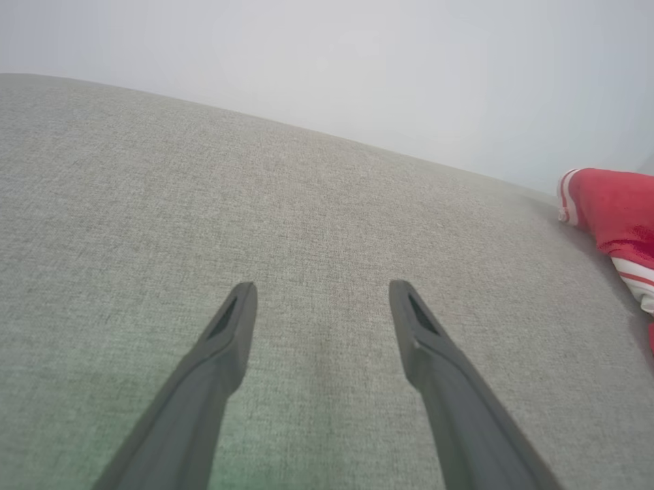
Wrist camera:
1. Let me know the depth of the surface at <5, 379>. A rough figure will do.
about 11 centimetres
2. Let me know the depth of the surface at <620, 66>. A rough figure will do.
about 52 centimetres
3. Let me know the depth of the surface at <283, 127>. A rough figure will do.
about 35 centimetres
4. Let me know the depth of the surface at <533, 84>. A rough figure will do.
about 53 centimetres
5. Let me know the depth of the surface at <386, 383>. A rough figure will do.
about 15 centimetres
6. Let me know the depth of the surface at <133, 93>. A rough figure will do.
about 33 centimetres
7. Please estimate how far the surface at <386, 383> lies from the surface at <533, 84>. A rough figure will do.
about 58 centimetres
